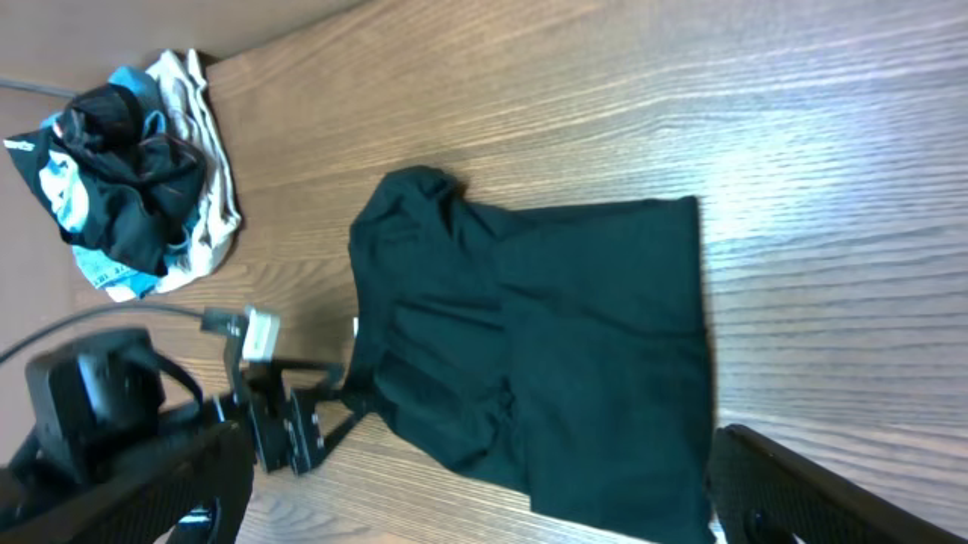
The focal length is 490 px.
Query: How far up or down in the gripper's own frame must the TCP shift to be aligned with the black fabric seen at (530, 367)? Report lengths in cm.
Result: down: 16.2
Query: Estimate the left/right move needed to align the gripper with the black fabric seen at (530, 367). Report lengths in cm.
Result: right: 3.8
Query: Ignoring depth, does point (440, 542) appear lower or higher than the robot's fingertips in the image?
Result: lower
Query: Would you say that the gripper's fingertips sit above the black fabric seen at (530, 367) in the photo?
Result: no
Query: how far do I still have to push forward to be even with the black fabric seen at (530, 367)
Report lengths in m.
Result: 0.252
